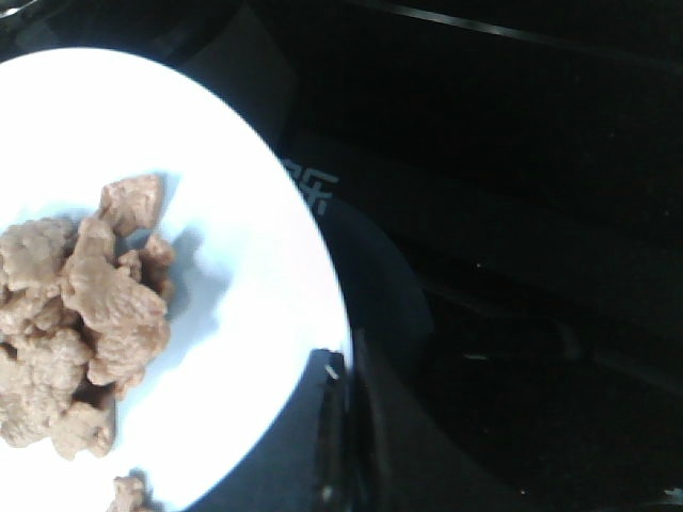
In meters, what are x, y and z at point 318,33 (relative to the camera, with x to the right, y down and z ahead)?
(-0.007, -0.079, 0.198)

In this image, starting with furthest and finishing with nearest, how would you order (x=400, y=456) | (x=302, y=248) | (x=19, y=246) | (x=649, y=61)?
1. (x=649, y=61)
2. (x=19, y=246)
3. (x=302, y=248)
4. (x=400, y=456)

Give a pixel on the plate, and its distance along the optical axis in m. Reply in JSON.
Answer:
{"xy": [245, 266], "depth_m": 0.133}

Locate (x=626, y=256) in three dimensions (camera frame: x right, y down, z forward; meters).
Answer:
(0.084, 0.004, 0.155)

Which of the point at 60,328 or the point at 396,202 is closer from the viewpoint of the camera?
the point at 60,328

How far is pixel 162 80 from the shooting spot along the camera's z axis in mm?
126

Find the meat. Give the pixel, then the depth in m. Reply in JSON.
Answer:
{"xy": [84, 320], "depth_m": 0.134}

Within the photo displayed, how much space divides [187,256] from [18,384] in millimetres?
55

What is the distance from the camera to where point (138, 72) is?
0.127 m

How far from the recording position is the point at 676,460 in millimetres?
142

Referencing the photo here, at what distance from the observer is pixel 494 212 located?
0.168m

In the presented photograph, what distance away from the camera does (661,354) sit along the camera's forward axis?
0.485 feet

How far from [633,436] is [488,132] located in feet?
0.324

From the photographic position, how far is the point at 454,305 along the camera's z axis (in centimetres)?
16.8

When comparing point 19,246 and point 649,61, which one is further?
point 649,61

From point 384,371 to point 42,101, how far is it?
116 millimetres

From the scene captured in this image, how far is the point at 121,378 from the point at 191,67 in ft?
0.427

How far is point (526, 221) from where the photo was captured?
0.165 metres

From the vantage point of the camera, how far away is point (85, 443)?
0.466 ft
